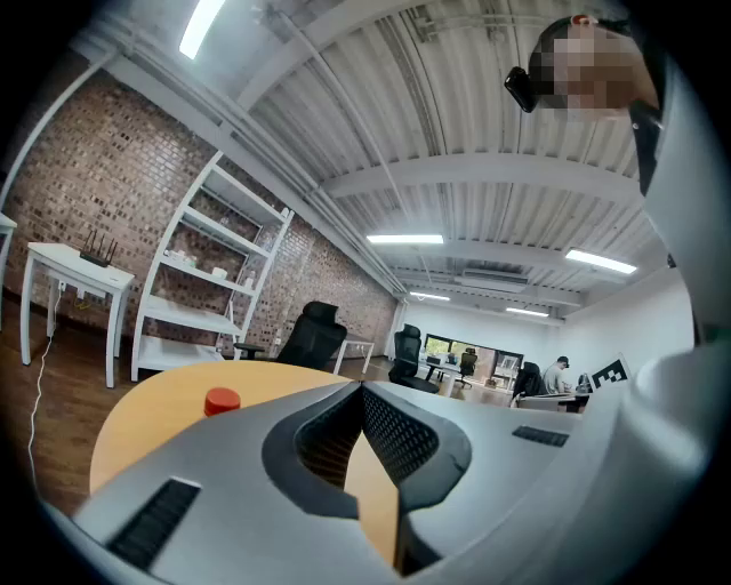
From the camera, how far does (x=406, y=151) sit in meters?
1.558

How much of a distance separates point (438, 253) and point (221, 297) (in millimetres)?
3378

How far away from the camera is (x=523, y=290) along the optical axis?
130.26 inches

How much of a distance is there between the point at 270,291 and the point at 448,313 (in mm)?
4664

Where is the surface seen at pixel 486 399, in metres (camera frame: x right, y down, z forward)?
(2.748, 2.446, 3.028)

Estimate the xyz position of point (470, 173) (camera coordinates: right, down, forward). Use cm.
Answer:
(102.0, -113.0, 131.5)

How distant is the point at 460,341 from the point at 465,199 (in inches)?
158.99

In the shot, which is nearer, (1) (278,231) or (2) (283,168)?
(2) (283,168)

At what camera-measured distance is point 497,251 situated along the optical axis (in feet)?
7.933

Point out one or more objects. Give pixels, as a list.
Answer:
- red cap [223,400]

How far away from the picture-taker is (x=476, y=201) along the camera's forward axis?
73.29 inches

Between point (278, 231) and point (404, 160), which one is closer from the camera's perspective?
point (404, 160)

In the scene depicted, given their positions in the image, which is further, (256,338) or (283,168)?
(256,338)

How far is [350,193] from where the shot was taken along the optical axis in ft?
7.125

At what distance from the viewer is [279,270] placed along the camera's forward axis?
2353 millimetres

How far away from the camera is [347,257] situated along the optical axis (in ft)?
11.893

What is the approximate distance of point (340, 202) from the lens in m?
2.807

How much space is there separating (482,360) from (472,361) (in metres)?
0.385
